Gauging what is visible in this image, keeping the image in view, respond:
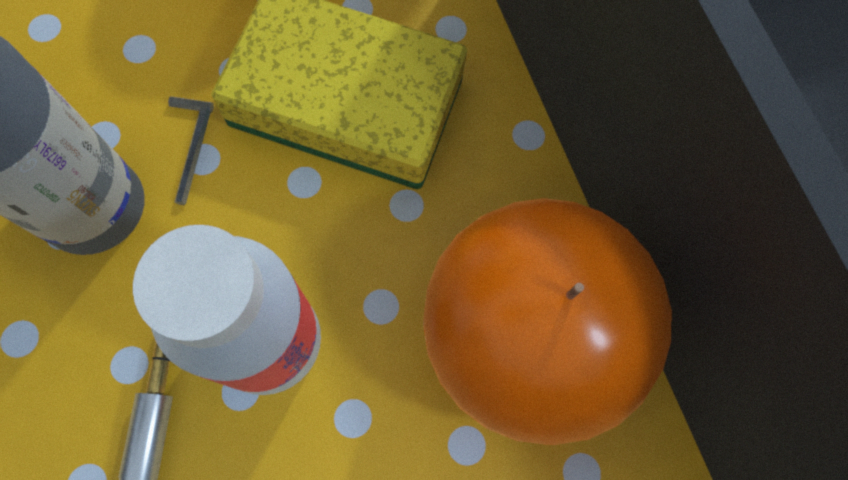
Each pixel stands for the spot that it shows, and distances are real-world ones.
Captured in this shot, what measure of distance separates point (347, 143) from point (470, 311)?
9.5 centimetres

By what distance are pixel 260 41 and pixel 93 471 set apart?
6.87 inches

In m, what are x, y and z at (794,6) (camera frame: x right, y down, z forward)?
(0.172, -0.108, 0.309)

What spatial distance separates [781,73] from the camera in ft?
0.534

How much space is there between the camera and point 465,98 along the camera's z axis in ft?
0.960

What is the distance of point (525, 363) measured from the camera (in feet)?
0.622

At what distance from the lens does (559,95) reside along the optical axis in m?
0.272

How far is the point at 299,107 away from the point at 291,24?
0.124ft

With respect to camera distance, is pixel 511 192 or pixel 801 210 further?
pixel 511 192

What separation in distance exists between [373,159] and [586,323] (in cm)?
11.4

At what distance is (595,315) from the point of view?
190 millimetres

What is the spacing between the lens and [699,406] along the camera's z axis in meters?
0.240

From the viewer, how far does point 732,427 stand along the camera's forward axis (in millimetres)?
221

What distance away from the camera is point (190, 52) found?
0.967ft

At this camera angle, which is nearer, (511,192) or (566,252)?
(566,252)

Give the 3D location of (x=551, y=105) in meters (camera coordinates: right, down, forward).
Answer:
(0.054, -0.057, 0.284)

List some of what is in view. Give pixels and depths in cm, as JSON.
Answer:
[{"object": "hex key", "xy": [194, 143], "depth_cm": 27.7}, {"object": "plug", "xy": [148, 424], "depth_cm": 23.6}]

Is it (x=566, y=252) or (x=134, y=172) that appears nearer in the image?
(x=566, y=252)
